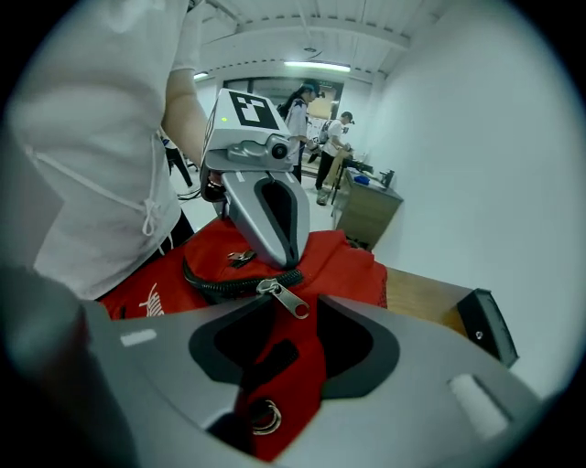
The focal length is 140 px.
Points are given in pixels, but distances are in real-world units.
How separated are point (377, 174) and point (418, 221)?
1229 mm

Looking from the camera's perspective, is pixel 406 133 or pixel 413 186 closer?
pixel 413 186

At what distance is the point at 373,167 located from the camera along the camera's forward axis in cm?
191.8

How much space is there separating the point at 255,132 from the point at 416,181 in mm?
1312

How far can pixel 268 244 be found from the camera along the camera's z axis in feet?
0.344

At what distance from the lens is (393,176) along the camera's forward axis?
4.180 ft

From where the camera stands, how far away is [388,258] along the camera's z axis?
1055mm

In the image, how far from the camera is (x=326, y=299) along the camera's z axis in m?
0.098

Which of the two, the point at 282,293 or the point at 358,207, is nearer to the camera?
the point at 282,293

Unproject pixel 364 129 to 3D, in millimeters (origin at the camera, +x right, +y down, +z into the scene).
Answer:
(1584, -2250, 2468)

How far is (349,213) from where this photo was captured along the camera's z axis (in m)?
1.264

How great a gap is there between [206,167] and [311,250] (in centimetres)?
12.7

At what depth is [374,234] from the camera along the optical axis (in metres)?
1.299

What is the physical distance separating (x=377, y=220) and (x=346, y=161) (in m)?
1.348

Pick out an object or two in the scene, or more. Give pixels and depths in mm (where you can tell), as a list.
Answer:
- metal ring (266,416)
- black zipper track (239,286): 97 mm

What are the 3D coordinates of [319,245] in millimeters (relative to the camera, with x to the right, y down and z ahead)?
(26, 16, 142)

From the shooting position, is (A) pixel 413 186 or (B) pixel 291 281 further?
(A) pixel 413 186

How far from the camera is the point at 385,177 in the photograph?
1313 millimetres
